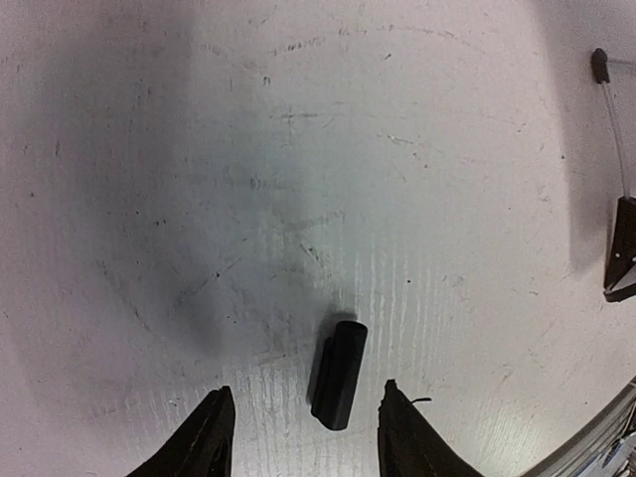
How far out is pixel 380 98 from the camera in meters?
0.111

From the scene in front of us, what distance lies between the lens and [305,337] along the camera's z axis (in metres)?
0.116

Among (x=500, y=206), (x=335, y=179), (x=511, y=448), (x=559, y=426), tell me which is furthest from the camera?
(x=559, y=426)

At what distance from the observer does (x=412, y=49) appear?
111 mm

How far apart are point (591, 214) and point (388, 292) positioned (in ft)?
0.521

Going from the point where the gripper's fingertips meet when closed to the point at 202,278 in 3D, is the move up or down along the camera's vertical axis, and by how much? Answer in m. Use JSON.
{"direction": "up", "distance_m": 0.037}

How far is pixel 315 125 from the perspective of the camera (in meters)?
0.106

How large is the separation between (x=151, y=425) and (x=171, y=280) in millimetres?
59

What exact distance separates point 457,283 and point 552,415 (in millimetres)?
186

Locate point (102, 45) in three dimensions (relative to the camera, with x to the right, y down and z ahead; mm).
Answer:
(-64, -58, 81)

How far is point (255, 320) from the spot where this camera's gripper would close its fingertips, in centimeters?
3.3

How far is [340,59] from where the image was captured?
10.4cm

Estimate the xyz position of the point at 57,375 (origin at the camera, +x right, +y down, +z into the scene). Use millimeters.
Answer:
(-90, 51, 90)

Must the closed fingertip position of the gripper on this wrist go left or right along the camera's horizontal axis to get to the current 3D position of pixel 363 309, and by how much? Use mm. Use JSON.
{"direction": "right", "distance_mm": 19}

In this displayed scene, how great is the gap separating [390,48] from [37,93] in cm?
12.2

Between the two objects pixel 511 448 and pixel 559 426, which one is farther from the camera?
pixel 559 426

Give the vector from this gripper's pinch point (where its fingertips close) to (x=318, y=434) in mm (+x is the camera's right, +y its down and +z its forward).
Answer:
(3, 33, 31)

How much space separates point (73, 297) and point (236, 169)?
6.8cm

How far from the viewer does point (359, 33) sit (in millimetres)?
105

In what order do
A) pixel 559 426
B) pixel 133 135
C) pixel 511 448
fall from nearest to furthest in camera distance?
pixel 133 135 → pixel 511 448 → pixel 559 426

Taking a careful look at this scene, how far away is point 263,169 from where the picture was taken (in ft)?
0.338

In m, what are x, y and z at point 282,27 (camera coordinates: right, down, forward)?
(-0.009, -0.067, 0.097)

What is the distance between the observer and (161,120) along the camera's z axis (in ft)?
0.299

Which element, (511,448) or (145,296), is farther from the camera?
(511,448)

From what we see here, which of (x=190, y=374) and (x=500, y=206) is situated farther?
(x=500, y=206)

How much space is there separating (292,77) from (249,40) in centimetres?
1.9

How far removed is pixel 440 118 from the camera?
0.390ft
